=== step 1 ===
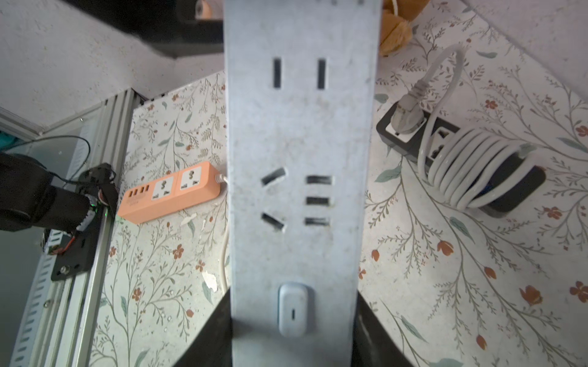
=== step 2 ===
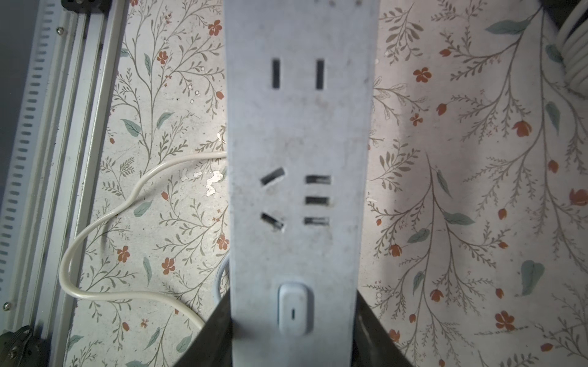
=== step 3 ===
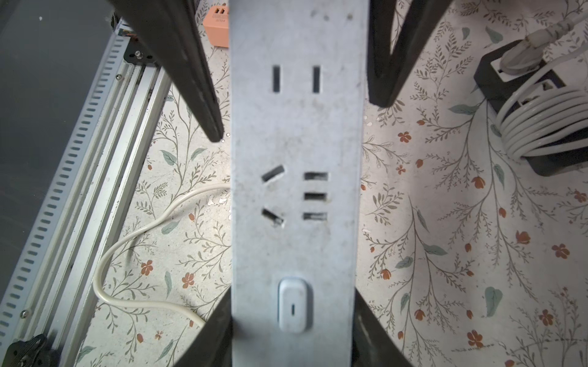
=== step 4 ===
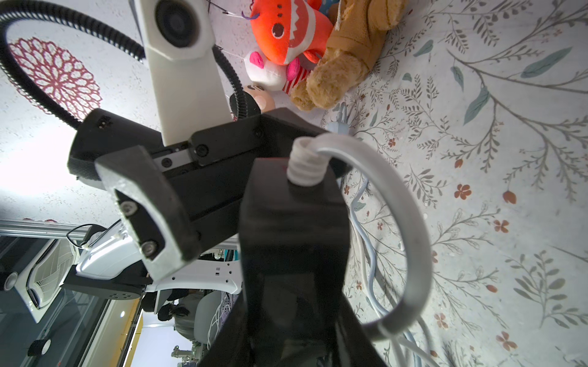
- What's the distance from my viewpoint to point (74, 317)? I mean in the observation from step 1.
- 309 mm.
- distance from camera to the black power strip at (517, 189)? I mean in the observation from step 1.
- 182 mm.
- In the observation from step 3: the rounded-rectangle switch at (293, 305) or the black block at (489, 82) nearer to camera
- The rounded-rectangle switch.
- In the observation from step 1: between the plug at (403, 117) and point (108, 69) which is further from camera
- Point (108, 69).
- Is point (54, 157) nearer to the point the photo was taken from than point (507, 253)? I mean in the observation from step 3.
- No.
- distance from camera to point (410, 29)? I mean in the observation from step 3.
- 62 mm.
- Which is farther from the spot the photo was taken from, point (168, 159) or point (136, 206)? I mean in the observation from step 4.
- Point (168, 159).
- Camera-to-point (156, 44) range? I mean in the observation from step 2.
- 272 mm.
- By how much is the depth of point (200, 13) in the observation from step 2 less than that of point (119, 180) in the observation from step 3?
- 61 mm.
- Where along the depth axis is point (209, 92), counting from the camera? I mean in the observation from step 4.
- 130 mm.
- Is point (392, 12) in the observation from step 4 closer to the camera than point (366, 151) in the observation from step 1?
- No.
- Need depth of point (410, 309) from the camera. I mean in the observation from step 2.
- 205 mm.
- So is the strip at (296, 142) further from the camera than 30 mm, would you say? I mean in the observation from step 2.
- Yes.
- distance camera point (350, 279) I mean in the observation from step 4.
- 372 mm.
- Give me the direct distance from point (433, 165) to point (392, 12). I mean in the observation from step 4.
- 222 mm.
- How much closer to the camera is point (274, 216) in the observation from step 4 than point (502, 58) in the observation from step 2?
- 150 mm.
